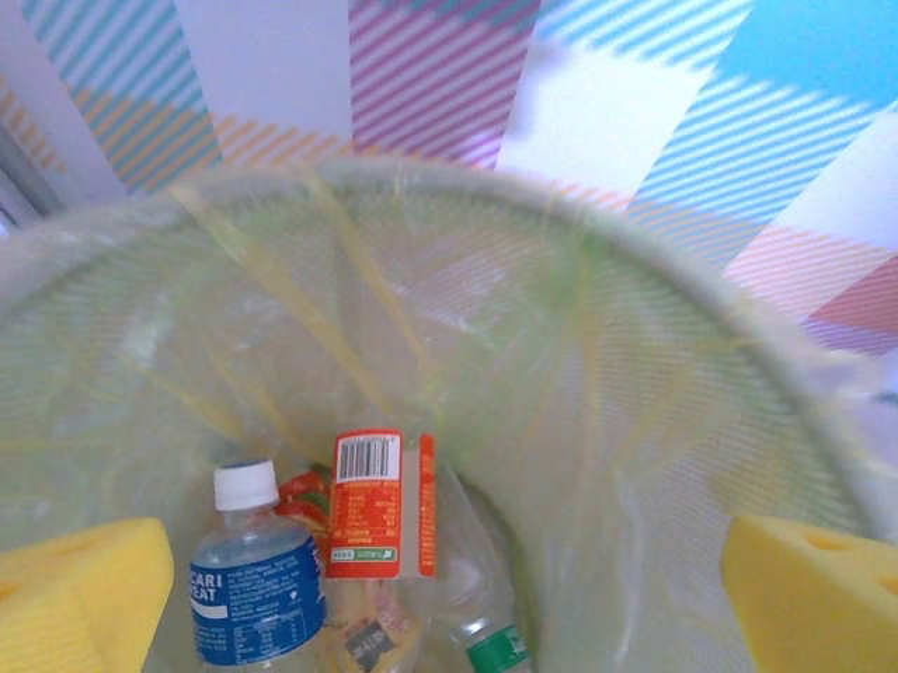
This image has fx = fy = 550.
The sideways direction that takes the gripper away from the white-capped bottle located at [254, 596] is right.
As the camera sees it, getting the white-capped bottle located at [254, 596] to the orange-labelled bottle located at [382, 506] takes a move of 6 cm right, 3 cm up and 3 cm forward.
